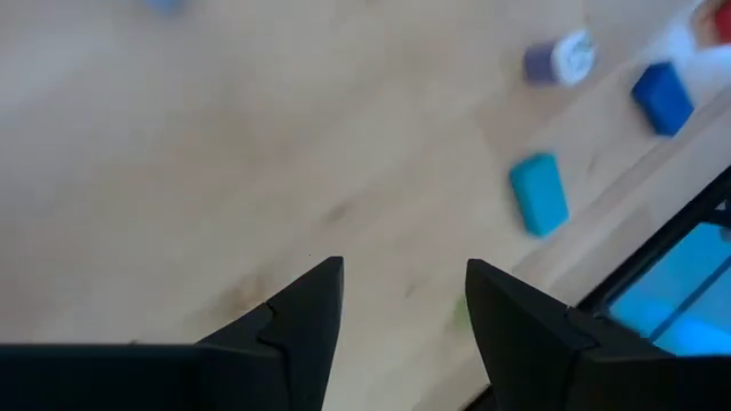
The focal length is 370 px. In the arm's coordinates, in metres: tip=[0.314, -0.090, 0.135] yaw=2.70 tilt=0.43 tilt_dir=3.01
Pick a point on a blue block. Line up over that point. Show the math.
Blue block: at (660, 96)
Spot straight below the gripper: (295, 194)
Offset right in the picture ~ 0.320 m
Offset up in the picture ~ 0.070 m
Picture right, in the arm's axes = (cos(yaw), sin(yaw)) = (cos(2.70), sin(2.70)) = (-0.904, 0.427)
Picture up, in the arm's axes = (-sin(yaw), cos(yaw)) = (-0.427, -0.904)
Move = offset right * picture right + offset up * picture up = 0.320 * (-0.904, 0.427) + 0.070 * (-0.427, -0.904) = (-0.319, 0.073) m
New position = tip + move = (0.314, -0.090) + (-0.319, 0.073) = (-0.005, -0.017) m
Distance to move = sqrt((-0.319)**2 + 0.073**2) = 0.327 m
Lined up before the move (within 0.02 m)? 0.327 >= 0.02, so no
